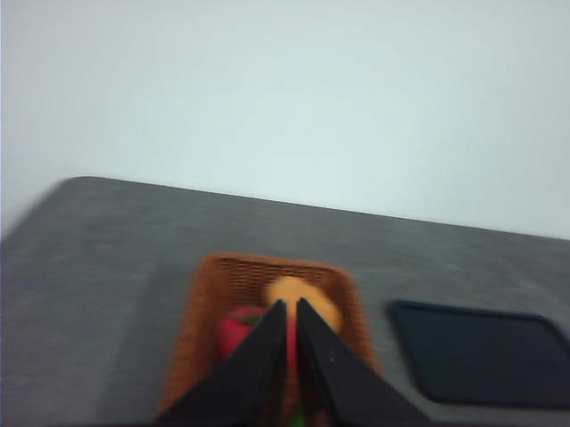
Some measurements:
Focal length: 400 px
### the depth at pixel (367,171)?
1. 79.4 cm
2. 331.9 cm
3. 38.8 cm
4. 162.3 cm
1

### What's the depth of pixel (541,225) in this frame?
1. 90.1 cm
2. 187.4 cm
1

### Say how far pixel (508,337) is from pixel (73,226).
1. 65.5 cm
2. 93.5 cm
1

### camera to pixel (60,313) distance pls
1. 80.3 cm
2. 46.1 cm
2

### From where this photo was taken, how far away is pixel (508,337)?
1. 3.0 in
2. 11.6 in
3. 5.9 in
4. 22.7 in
4

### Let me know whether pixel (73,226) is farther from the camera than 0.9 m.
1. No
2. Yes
1

